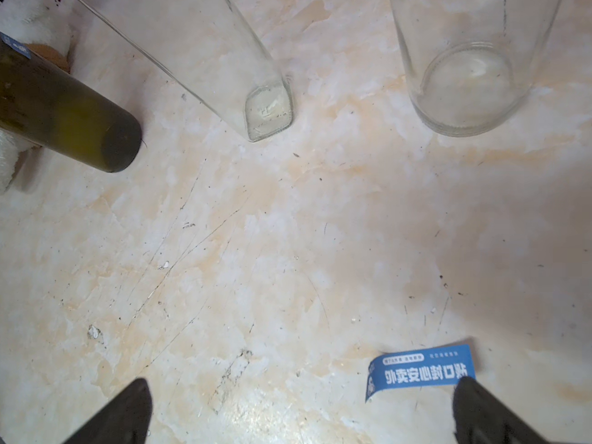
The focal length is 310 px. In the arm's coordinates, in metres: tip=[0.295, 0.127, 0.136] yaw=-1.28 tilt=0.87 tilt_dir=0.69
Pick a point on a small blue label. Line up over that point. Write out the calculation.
Small blue label: pixel (16, 47)
Going straight down, the gripper lands at: (375, 364)
Gap right in the image ≈ -0.277 m
Gap up in the image ≈ 0.244 m
Image right, in the arm's axes = (cos(yaw), sin(yaw)) = (cos(-1.28), sin(-1.28)) = (0.287, -0.958)
Image up, in the arm's axes = (-sin(yaw), cos(yaw)) = (0.958, 0.287)
Move = gap right × image right + gap up × image up = -0.277 × (0.287, -0.958) + 0.244 × (0.958, 0.287) = (0.154, 0.335) m
Target = tip + move = (0.295, 0.127) + (0.154, 0.335) = (0.449, 0.462) m
Distance to move = √(0.154² + 0.335²) = 0.369 m
Lined up to begin with (within 0.02 m)? 0.369 ≥ 0.02, so no
